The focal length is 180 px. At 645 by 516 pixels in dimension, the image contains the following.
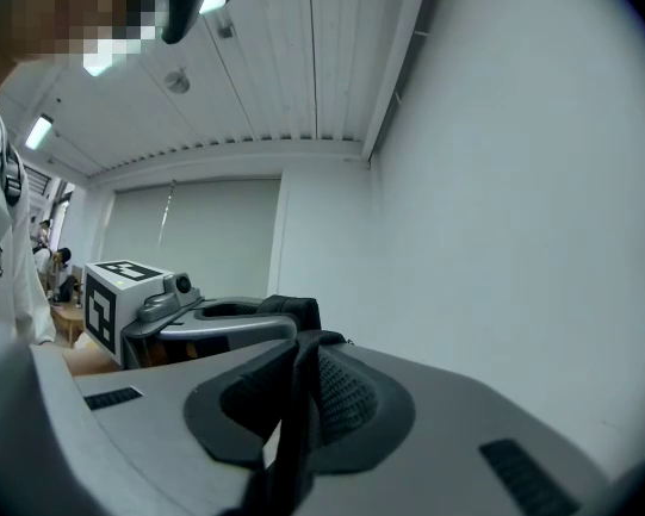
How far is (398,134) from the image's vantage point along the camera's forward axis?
4.765 ft

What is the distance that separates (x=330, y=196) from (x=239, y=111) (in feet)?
4.94

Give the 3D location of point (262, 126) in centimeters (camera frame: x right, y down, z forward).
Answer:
(-71.5, -165.4, 186.8)

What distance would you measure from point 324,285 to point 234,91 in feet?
7.57

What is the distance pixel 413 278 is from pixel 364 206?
117.6cm

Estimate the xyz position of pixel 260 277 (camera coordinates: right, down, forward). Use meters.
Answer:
(-0.776, 0.247, 2.183)

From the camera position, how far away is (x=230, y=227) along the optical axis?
2.27m

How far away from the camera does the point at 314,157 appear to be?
2163 mm

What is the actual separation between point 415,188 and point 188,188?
10.270 feet

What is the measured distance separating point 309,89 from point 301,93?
0.10 m

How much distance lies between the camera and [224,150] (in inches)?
81.85

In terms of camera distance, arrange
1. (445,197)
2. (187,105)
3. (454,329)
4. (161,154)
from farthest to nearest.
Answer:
(161,154) > (187,105) > (445,197) > (454,329)

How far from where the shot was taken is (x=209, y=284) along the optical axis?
7.063 feet

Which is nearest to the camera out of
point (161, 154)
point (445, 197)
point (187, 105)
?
point (445, 197)

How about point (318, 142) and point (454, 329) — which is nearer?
point (454, 329)

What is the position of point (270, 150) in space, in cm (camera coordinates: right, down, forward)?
(-66.7, -141.7, 208.3)

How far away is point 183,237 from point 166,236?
365 millimetres

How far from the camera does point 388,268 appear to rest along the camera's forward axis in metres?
1.60

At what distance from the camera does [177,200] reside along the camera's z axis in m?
2.31

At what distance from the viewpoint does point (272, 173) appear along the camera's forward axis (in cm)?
234.7

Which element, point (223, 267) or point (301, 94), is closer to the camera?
point (301, 94)

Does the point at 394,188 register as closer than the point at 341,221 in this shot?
Yes

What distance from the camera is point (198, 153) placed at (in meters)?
2.07
